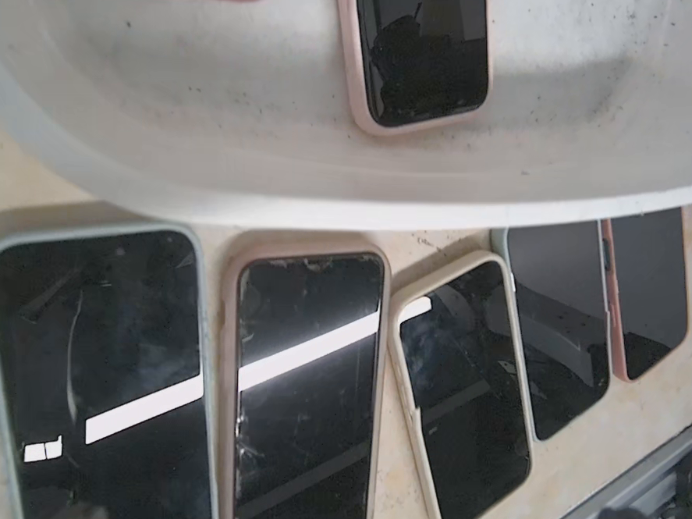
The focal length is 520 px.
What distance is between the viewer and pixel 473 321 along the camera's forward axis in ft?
0.934

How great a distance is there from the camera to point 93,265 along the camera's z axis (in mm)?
189

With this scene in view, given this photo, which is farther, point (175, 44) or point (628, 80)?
point (628, 80)

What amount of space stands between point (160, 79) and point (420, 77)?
110 mm

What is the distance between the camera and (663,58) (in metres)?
0.289

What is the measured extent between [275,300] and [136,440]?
0.249ft

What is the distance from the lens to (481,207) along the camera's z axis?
17.4 cm

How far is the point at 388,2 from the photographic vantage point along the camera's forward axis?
212mm

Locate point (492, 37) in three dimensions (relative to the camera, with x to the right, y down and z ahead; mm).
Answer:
(71, -101, 250)

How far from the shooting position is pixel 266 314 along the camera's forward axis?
8.98 inches

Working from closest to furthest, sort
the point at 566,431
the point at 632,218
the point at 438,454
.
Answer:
1. the point at 438,454
2. the point at 632,218
3. the point at 566,431

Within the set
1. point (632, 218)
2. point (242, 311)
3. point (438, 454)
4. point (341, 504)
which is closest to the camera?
point (242, 311)

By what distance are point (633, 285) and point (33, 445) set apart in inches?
13.57

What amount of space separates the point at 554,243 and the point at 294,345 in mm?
163

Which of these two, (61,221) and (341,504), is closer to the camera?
(61,221)

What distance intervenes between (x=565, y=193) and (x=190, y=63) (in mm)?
150

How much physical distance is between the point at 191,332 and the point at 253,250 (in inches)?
1.56

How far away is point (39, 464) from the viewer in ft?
0.646

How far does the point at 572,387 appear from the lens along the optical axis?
341 millimetres

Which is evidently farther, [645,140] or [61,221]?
[645,140]

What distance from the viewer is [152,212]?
5.00 inches

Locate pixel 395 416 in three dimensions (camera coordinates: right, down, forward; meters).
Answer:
(0.026, 0.078, 0.288)

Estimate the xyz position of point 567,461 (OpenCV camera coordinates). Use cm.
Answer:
(15.0, 12.7, 37.1)
